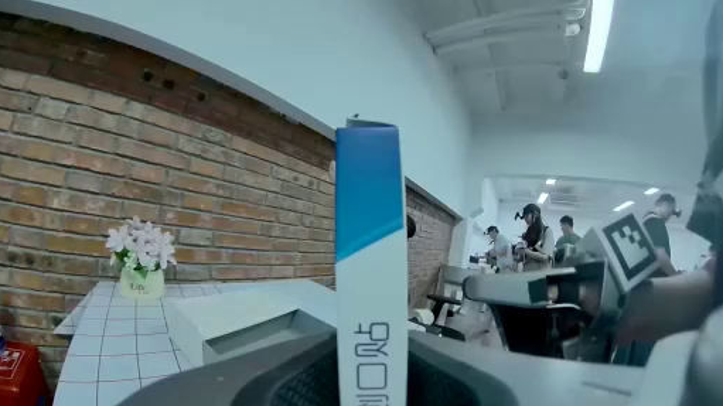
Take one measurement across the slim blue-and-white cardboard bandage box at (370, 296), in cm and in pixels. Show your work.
Physical size ≈ 2.7 cm
Opposite edges: (337, 296), (406, 296)
Apparent size = 406 − 337 = 69 px
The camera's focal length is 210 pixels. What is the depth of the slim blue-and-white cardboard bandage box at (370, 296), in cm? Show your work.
Distance = focal length × physical size / apparent size = 210 × 2.7 / 69 = 8.2 cm
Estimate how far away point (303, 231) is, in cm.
97.3
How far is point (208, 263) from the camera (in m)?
0.66
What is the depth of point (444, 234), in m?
2.61
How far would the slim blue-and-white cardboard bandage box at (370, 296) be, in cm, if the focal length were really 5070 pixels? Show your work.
Distance = focal length × physical size / apparent size = 5070 × 2.7 / 69 = 198.4 cm
